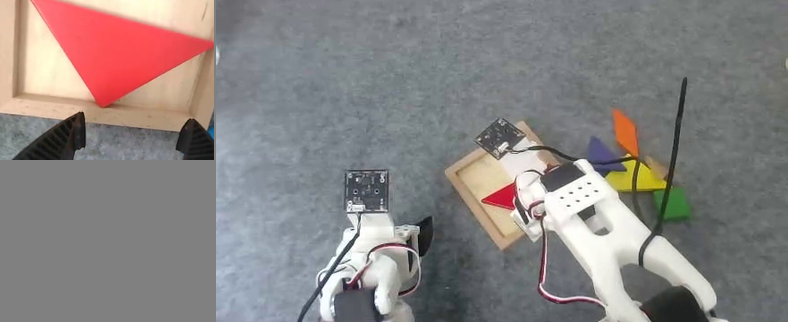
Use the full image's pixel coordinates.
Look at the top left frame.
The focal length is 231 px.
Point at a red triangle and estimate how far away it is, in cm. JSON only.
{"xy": [114, 58], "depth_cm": 12.3}
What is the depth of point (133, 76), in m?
0.125
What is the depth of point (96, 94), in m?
0.127
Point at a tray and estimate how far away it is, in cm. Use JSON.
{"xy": [6, 37], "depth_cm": 11.8}
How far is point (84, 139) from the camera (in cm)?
11.6
